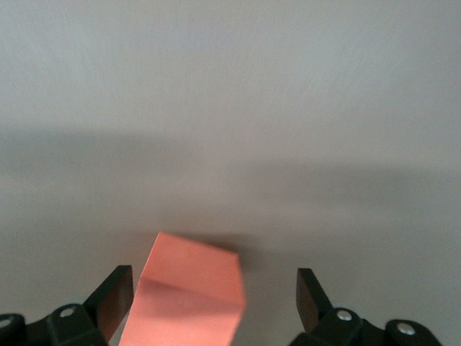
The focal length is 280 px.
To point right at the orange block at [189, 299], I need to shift 14 millimetres left and 8 millimetres down.
